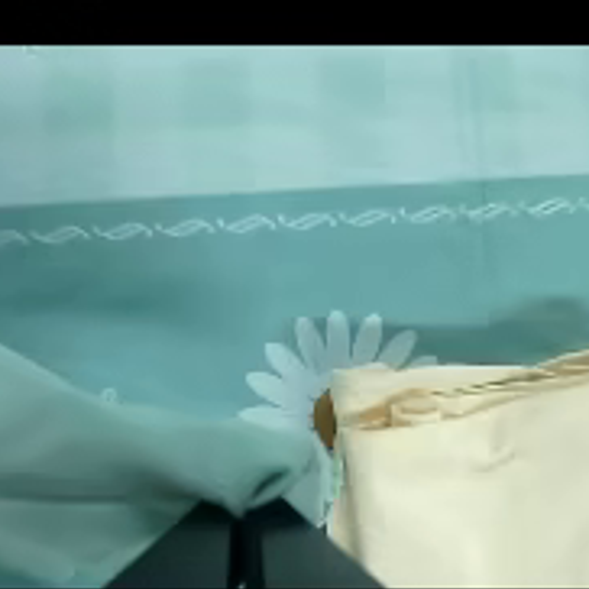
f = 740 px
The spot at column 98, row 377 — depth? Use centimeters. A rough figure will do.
41

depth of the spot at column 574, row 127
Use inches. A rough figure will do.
19

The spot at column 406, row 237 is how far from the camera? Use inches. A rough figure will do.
18

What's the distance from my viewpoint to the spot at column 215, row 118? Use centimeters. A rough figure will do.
45

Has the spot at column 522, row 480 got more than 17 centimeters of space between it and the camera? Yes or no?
yes

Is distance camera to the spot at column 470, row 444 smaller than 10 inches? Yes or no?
no

